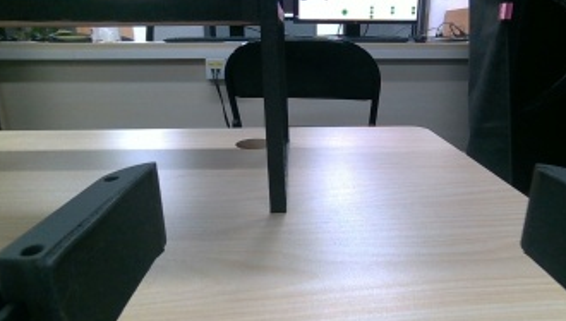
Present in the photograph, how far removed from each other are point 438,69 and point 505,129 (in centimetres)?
38.1

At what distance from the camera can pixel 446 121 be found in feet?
4.90

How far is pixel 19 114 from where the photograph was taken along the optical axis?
1.53 metres

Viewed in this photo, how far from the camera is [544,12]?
1.14m

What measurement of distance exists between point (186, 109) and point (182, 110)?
16 mm

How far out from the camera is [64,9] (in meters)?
0.27

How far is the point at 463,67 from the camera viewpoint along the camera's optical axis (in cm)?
143.1

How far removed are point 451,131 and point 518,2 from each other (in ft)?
1.77

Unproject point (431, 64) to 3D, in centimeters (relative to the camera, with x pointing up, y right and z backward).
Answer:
(38.0, 58.7, -143.5)

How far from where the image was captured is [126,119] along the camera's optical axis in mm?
1530

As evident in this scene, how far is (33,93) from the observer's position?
4.951 feet

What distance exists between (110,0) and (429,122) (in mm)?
1432

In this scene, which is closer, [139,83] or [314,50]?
[314,50]

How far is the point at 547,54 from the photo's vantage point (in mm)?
1162

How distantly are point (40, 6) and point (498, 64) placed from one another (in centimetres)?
128.7

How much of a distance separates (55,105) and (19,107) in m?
0.14

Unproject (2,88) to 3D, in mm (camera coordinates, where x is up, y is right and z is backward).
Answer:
(279, -1080, -1499)

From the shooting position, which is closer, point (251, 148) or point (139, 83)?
point (251, 148)

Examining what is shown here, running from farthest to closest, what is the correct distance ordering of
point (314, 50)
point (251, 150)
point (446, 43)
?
point (446, 43), point (314, 50), point (251, 150)

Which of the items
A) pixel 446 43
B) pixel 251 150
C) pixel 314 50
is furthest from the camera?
pixel 446 43

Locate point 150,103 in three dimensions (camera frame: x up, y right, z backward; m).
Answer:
(0.224, -0.522, -1.503)

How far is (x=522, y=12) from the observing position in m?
1.13

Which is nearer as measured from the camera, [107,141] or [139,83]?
[107,141]
